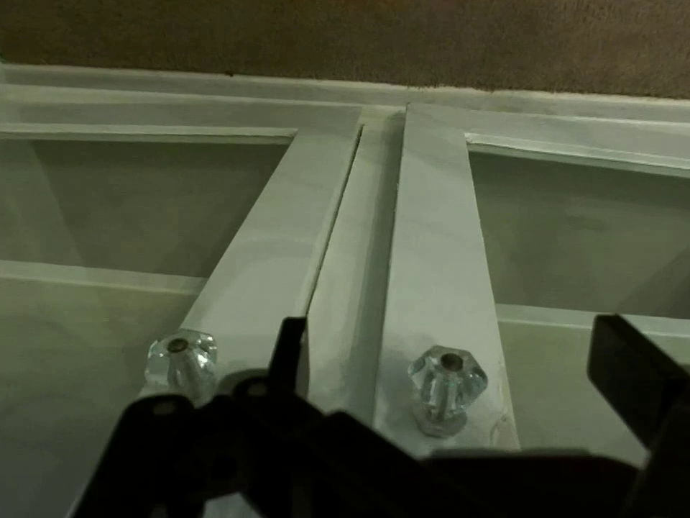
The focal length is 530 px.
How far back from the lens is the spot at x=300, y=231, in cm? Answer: Estimated at 36.6 centimeters.
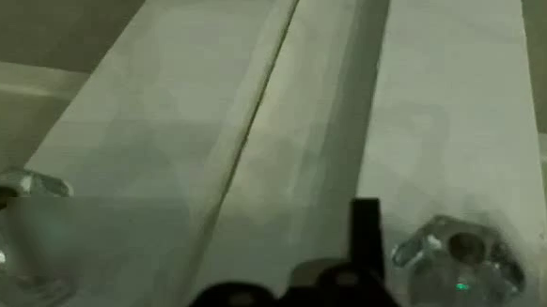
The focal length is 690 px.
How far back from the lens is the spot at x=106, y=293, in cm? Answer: Estimated at 19.0 centimeters.
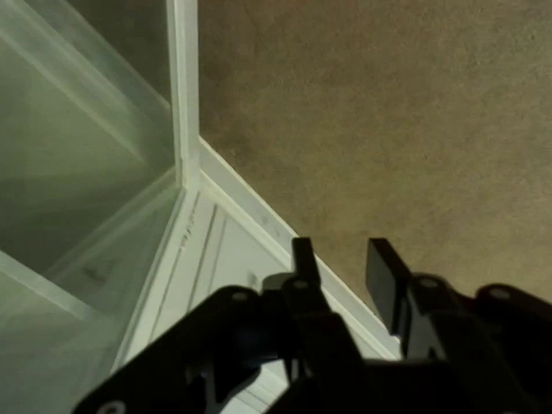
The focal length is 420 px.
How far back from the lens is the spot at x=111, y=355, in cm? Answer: Estimated at 43.9 centimeters.
